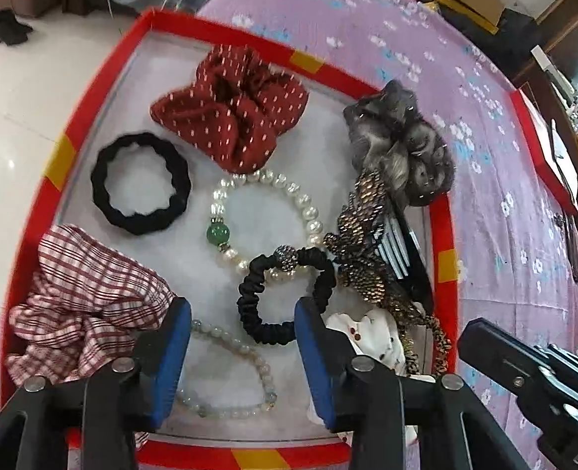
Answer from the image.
<question>In this image, which is closer: the sparkly bead located at [285, 256] or the plaid scrunchie located at [82, 307]?</question>
<answer>The plaid scrunchie.</answer>
<question>Looking at this photo, is point [416, 125] or the red dotted scrunchie located at [236, 117] farther from where the picture was taken?</question>
<answer>Point [416, 125].</answer>
<question>whats closer to the camera the comb clip located at [395, 250] or the red tray located at [62, 162]</question>
<answer>The red tray.</answer>
<question>Which is more close to camera, point [262, 455] or the grey scrunchie located at [401, 142]?</question>
<answer>Point [262, 455].</answer>
